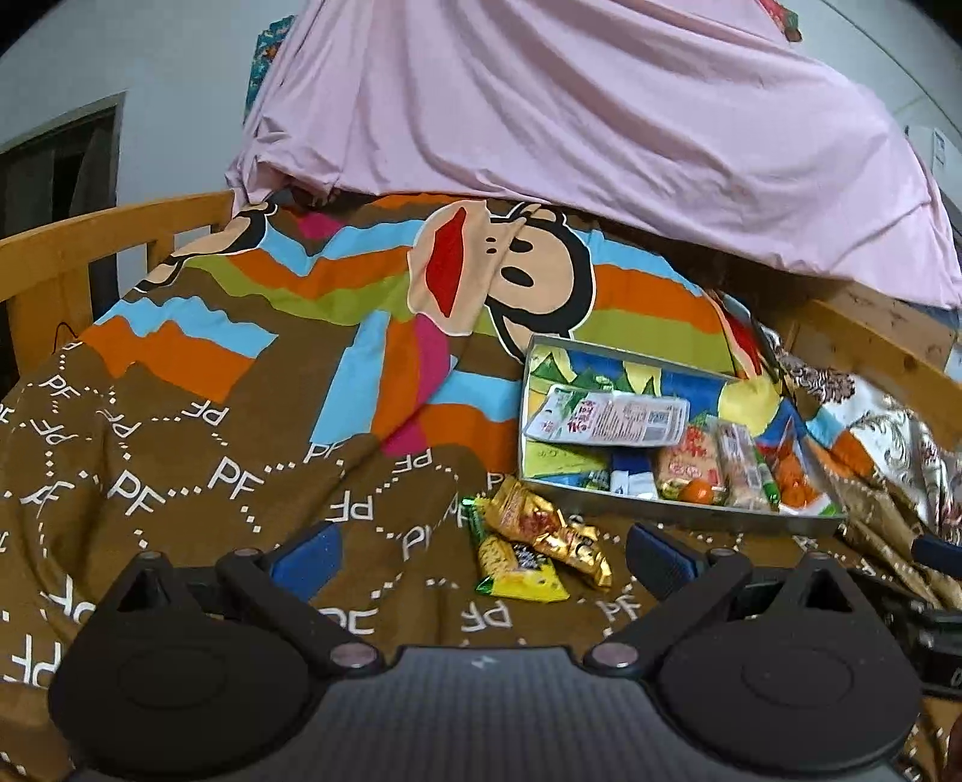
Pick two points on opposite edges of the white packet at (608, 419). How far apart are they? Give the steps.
Physical size ≈ 15.6 cm
Edge pixels: (535, 411), (685, 429)
Size in the image = √((685 - 535)² + (429 - 411)²) = 151 px
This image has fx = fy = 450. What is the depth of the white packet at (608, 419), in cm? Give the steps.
Depth = focal length × physical size / size in the image = 450 × 15.6 / 151 = 46.5 cm
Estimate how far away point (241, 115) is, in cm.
80.6
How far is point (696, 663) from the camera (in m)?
0.05
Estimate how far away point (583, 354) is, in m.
0.55
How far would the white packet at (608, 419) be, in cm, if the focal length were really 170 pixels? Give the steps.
Depth = focal length × physical size / size in the image = 170 × 15.6 / 151 = 17.6 cm
